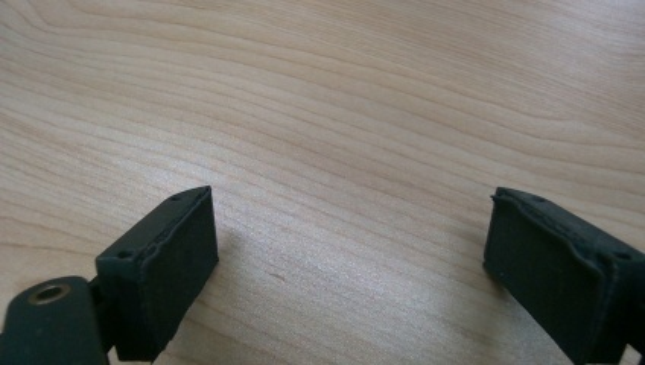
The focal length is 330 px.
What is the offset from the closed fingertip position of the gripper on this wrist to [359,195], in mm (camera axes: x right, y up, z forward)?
(4, 4, -2)

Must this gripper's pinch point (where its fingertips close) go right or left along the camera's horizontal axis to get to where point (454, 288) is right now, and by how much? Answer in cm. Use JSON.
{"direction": "right", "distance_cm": 3.0}

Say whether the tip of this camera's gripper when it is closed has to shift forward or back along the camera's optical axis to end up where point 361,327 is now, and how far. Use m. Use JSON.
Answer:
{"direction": "back", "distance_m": 0.021}

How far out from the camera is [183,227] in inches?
2.83

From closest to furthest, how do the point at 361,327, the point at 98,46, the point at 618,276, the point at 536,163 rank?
the point at 618,276
the point at 361,327
the point at 536,163
the point at 98,46

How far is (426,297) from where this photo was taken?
95 millimetres

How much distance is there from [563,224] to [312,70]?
0.103 m

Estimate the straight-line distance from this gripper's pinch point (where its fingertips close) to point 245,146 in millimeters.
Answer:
43

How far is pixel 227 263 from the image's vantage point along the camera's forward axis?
100 millimetres

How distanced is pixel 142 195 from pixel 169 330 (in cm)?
5.9

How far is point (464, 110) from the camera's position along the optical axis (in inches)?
5.01

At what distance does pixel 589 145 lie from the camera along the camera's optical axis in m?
0.120

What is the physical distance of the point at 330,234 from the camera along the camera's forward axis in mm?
104

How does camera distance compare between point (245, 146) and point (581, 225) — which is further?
point (245, 146)

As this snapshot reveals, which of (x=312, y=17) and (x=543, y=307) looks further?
(x=312, y=17)

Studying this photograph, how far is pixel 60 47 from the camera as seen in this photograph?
0.470 feet

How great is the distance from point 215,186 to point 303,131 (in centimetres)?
3.7

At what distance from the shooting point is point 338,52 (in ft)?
0.466

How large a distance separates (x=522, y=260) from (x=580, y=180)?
2.31 inches

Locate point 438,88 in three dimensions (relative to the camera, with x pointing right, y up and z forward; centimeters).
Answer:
(4.7, 3.8, 13.2)

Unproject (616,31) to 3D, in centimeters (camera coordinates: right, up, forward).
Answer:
(13.3, 6.8, 14.8)

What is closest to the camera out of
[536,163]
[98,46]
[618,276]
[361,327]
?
[618,276]

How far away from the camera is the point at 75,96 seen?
131 millimetres

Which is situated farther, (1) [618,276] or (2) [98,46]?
(2) [98,46]

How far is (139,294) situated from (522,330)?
0.097 m

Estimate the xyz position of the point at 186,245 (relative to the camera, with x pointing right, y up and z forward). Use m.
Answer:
(-0.030, -0.014, 0.073)
